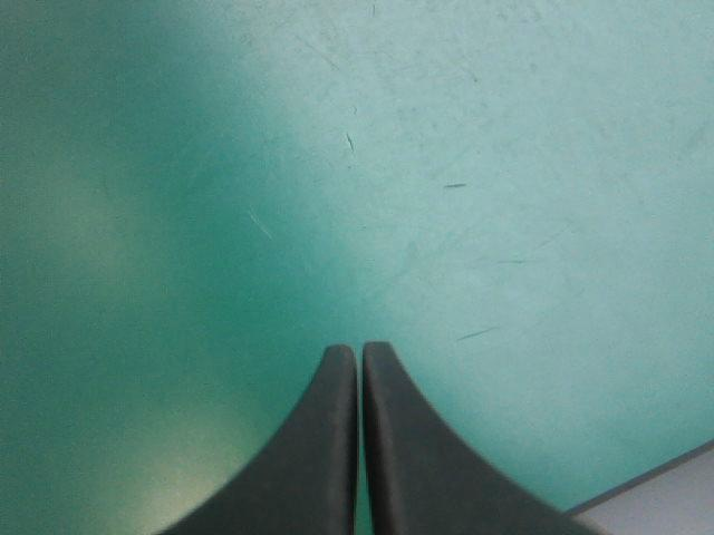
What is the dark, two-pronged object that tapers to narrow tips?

the gripper's jaws

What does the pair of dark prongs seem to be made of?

probably plastic or metal

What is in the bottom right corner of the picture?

a plain grey surface

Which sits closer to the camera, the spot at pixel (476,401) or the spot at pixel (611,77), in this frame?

The spot at pixel (476,401)

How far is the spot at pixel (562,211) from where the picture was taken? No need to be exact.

22 cm

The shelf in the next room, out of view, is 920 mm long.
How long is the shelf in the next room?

The shelf in the next room is 920 mm long.

